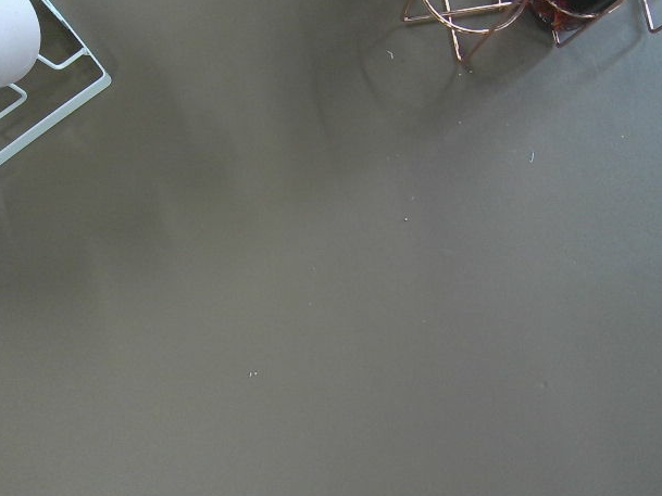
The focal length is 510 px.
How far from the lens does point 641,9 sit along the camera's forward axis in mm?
438

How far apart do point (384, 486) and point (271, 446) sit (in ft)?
0.316

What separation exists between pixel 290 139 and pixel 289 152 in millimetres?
11

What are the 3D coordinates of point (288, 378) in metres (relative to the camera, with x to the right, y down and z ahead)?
(-0.034, 0.103, 0.400)

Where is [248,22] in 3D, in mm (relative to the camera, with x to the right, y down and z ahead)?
(-67, -183, 409)

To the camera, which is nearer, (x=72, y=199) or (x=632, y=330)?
(x=72, y=199)

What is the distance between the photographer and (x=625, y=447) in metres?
0.421

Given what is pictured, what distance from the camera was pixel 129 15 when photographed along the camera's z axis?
402 mm

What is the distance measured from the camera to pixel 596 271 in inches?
16.69

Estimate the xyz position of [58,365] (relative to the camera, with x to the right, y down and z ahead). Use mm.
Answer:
(-209, 90, 387)

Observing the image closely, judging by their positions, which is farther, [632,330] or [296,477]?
[632,330]

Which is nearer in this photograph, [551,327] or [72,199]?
[72,199]

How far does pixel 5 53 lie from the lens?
0.995 ft

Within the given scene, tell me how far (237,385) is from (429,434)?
0.523 feet

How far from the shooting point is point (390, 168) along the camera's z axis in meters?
0.414

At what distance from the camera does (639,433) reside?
1.385ft

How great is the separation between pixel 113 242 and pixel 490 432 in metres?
0.338

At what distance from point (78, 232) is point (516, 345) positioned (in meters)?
0.361

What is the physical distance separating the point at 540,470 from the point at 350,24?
400 millimetres

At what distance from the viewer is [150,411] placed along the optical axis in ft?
1.283

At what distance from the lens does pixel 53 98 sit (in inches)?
15.44
